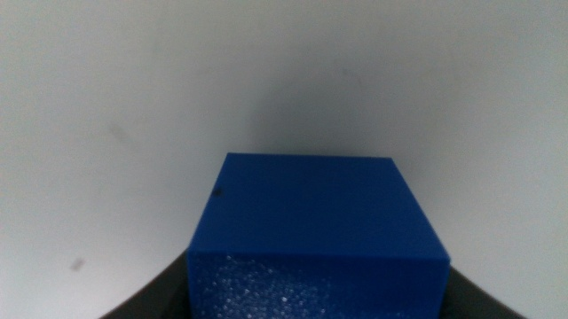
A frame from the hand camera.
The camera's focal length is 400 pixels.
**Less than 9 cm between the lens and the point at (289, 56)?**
No

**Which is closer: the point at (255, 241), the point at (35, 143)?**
point at (255, 241)

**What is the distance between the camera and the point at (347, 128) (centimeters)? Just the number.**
15.4

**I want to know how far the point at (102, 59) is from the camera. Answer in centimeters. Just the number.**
14.7

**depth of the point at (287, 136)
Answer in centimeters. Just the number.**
15.4

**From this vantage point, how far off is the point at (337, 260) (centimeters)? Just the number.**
8.2

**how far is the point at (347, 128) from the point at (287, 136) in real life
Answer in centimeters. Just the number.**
2.3

